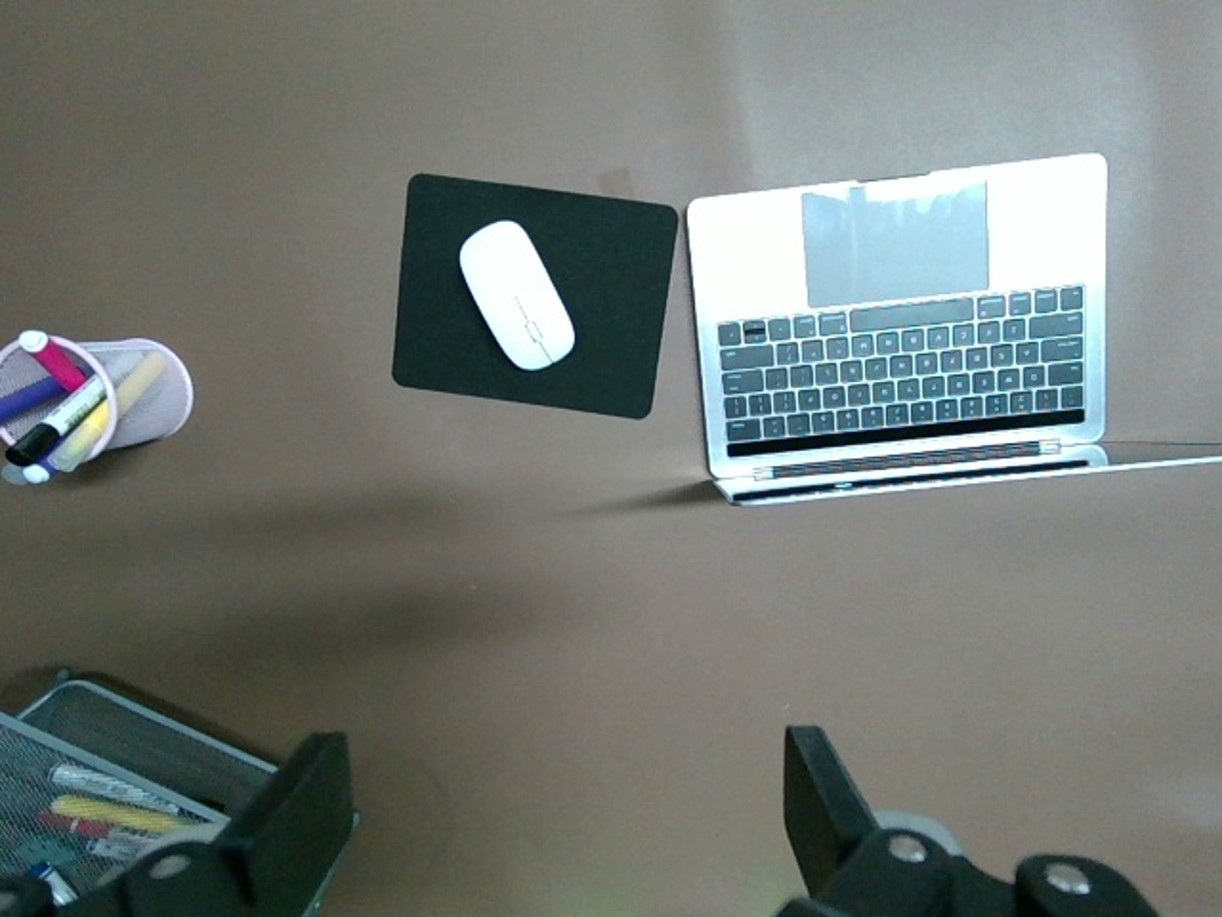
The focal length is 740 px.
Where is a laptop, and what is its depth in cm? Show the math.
Pixel: (902, 329)
Edge pixels: (699, 353), (1105, 309)
Apparent size = √((1105 - 699)² + (353 - 309)²) = 408 px
Physical size ≈ 30.3 cm
Distance from the camera = focal length × physical size / apparent size = 740 × 30.3 / 408 = 55.0 cm
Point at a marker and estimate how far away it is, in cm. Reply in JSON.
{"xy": [35, 342], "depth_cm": 47.4}
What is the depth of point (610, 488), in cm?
59.0
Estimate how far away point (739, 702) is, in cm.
61.7
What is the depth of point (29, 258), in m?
0.577
